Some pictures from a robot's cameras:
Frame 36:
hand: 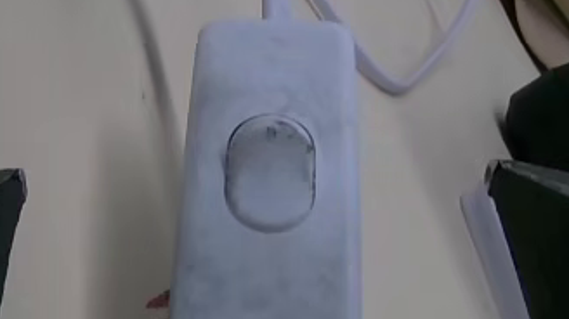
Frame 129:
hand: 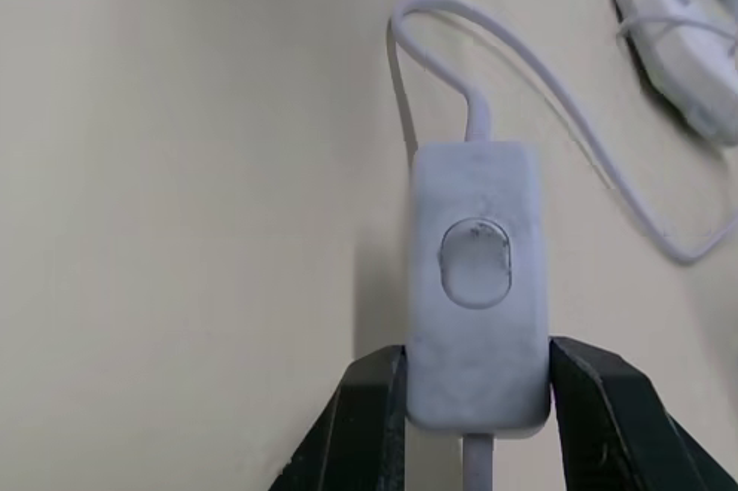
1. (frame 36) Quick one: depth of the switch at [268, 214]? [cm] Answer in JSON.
{"result_cm": 9.6}
